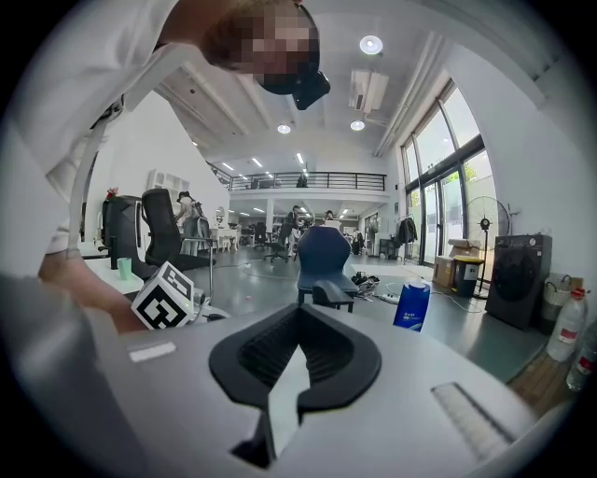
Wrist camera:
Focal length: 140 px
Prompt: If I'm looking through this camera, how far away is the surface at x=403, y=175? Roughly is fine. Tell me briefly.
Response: The camera is 14 ft from the surface at x=403, y=175.

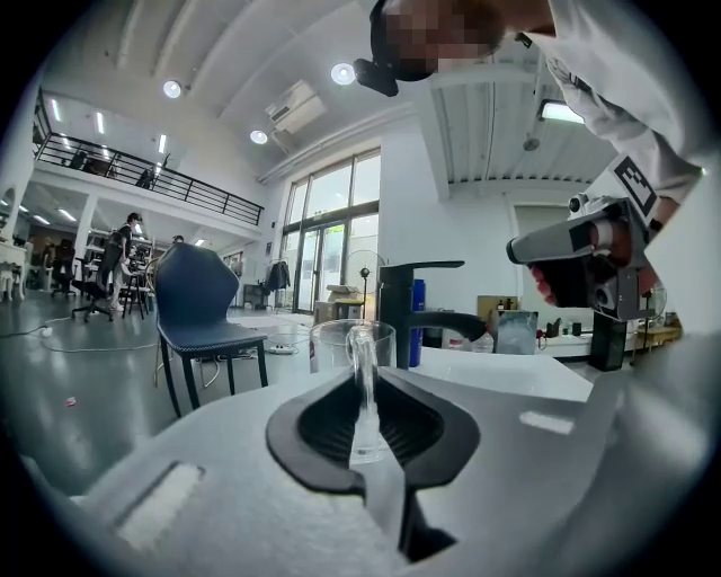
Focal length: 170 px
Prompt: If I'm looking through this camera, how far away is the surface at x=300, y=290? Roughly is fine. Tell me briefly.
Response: The camera is 15 ft from the surface at x=300, y=290.

